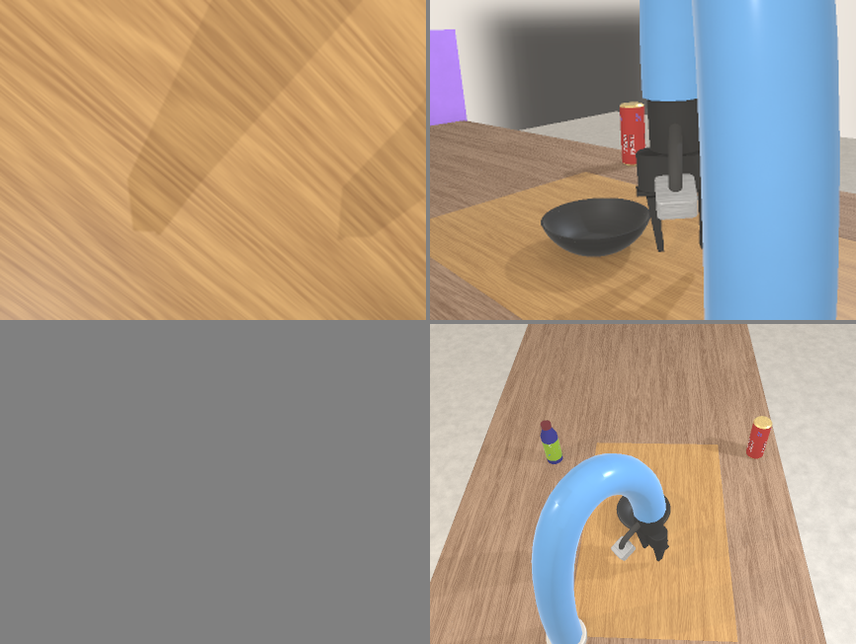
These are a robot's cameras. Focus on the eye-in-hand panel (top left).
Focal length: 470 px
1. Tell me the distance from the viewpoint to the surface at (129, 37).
About 10.2 cm.
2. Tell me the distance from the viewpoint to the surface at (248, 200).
About 11.3 cm.
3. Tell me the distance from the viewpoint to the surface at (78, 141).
About 11.0 cm.
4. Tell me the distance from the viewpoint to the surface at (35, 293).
About 12.4 cm.
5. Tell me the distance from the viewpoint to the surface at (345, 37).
About 10.1 cm.
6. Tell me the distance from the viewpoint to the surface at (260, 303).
About 12.3 cm.
